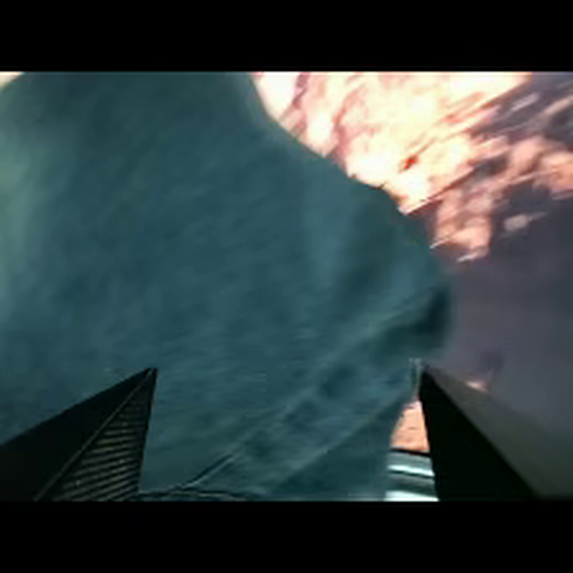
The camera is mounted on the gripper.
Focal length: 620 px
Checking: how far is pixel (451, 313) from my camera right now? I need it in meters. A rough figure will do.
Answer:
0.34 m.
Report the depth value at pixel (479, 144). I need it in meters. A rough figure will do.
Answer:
0.32 m.
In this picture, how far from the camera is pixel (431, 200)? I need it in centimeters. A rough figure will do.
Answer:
33 cm.
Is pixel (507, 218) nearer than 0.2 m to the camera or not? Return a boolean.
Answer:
False
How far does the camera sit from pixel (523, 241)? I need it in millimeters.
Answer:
334 mm.
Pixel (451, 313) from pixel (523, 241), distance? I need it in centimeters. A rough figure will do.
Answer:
5 cm.
